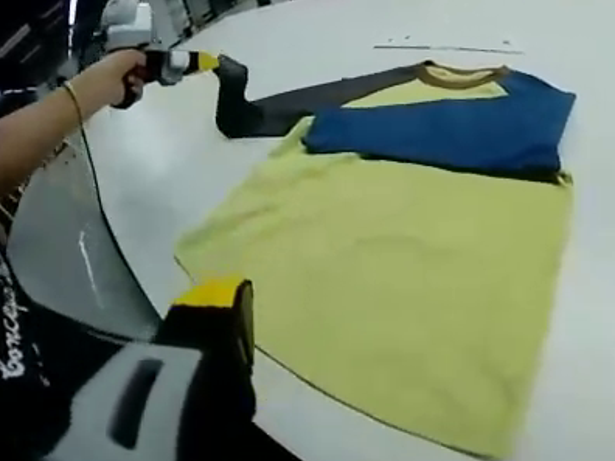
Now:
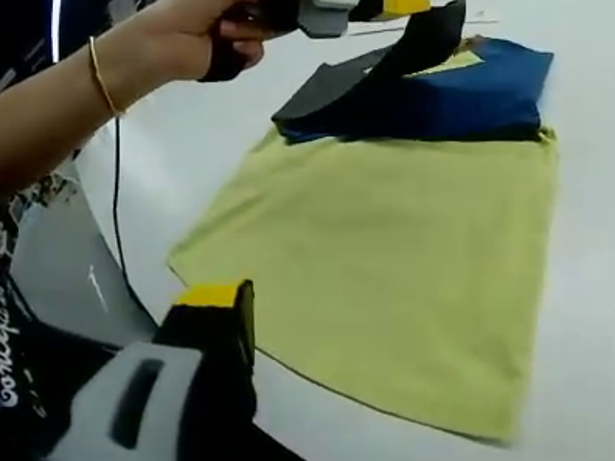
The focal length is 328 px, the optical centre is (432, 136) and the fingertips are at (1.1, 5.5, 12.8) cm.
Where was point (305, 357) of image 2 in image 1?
[306, 363]
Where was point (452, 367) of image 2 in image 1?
[456, 388]
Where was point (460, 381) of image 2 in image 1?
[461, 402]
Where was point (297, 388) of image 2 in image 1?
[297, 391]
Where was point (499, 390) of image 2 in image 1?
[499, 413]
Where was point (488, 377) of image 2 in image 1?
[489, 401]
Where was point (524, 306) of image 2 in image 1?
[530, 340]
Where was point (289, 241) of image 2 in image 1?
[300, 250]
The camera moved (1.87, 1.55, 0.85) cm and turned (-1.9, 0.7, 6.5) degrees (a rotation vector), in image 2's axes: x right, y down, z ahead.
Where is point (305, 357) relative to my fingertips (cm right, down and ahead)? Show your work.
In image 1: (306, 363)
Lens distortion: too large to triangulate
Depth: about 17.1 cm
Right of the camera: about -8.6 cm
Down from the camera: about 14.9 cm
Offset = (right, down, depth) - fingertips = (-8.6, 14.9, 17.1) - (1.1, 5.5, 12.8) = (-9.7, 9.4, 4.3) cm
Between the fingers? no
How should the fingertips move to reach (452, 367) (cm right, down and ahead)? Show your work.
In image 1: (456, 388)
Lens distortion: too large to triangulate
Depth: about 15.4 cm
Right of the camera: about 1.1 cm
Down from the camera: about 13.2 cm
Offset = (right, down, depth) - fingertips = (1.1, 13.2, 15.4) - (1.1, 5.5, 12.8) = (0.0, 7.7, 2.6) cm
Between the fingers? no
